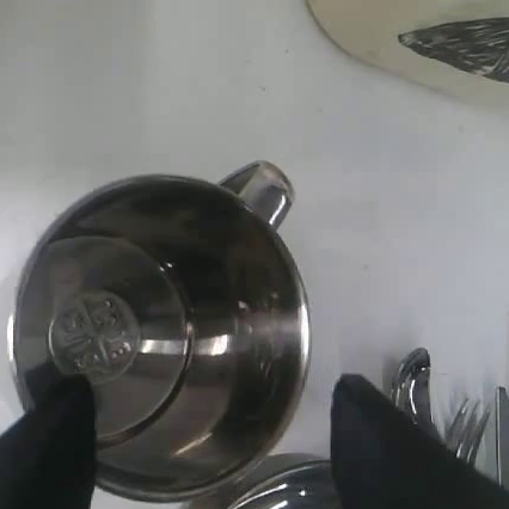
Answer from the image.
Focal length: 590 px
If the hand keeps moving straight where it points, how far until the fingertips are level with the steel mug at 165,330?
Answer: That'd be 10.4 cm.
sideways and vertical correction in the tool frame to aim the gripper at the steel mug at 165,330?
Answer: Move 1.7 cm left and 3.4 cm down.
